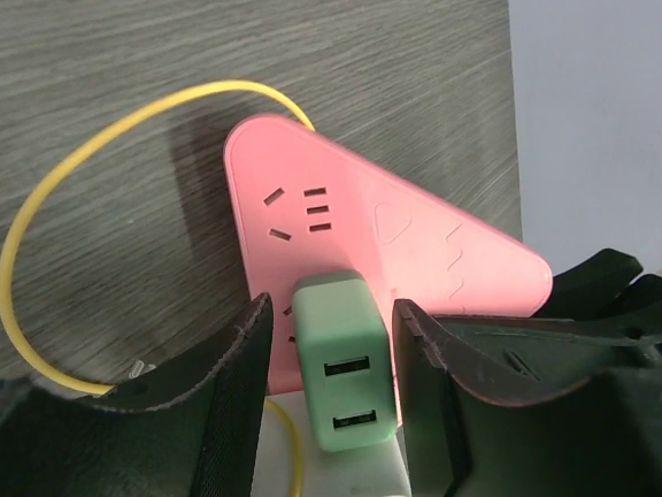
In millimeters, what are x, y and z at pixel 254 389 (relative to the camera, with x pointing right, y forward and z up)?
(-18, 110, -34)

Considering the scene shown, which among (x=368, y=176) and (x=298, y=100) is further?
(x=298, y=100)

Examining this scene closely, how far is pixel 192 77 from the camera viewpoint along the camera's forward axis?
160mm

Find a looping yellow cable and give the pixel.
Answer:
[25,213]

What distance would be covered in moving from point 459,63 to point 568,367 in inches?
7.91

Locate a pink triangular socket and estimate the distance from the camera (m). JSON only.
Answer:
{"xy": [380, 232], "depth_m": 0.159}

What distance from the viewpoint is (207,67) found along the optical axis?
0.163m

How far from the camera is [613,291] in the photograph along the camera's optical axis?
0.212 metres

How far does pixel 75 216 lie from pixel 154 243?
0.088 feet

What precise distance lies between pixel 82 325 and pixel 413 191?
0.386 feet

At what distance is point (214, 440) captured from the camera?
7.4 cm

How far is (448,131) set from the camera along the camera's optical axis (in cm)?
28.7

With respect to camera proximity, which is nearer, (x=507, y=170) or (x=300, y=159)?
(x=300, y=159)

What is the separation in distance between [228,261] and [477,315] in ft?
0.327

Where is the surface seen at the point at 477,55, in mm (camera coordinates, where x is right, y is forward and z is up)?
(99, 301, 131)

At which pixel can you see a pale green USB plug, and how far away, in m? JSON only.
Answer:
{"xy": [341, 365], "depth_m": 0.127}

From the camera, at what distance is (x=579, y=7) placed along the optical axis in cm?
33.0

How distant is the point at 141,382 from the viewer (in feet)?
0.261

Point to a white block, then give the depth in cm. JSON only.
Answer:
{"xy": [345, 491], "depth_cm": 12.3}

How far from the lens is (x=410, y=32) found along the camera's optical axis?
9.64 inches

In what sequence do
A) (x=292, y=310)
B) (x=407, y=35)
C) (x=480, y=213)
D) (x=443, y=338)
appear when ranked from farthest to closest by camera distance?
(x=480, y=213) > (x=407, y=35) > (x=292, y=310) > (x=443, y=338)
